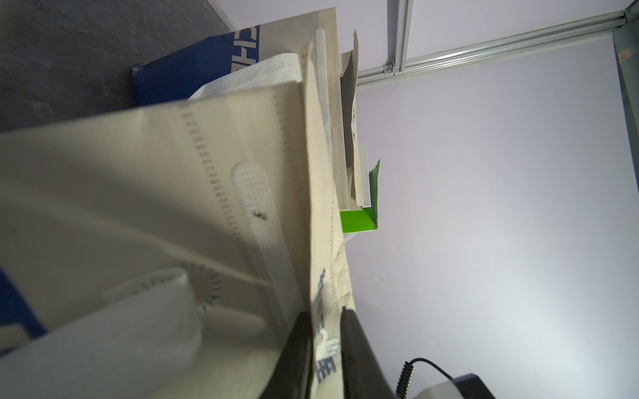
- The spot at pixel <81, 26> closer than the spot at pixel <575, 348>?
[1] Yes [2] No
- 1
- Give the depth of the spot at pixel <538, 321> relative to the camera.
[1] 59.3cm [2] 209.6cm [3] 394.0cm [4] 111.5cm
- 1
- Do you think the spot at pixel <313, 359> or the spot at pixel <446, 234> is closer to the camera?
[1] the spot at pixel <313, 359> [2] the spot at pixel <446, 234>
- 1
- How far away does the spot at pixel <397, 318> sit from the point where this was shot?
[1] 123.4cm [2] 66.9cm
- 2
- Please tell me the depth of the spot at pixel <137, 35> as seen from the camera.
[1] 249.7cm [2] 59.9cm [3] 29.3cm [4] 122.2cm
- 3
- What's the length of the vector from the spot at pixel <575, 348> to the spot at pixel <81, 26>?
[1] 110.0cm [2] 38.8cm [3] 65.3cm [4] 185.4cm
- 1
